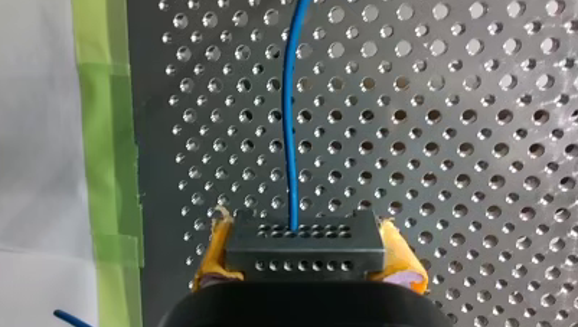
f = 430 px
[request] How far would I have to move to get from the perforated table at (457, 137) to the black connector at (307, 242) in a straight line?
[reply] around 0.186 meters
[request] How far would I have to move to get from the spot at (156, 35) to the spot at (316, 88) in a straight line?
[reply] around 0.111 meters
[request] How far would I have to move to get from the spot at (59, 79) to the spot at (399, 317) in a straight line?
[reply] around 0.315 meters
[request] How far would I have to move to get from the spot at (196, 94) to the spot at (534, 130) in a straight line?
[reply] around 0.213 meters
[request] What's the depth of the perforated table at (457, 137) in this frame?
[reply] around 0.267 meters
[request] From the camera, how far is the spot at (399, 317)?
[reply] around 0.076 meters
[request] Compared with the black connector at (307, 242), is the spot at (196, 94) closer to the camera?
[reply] no
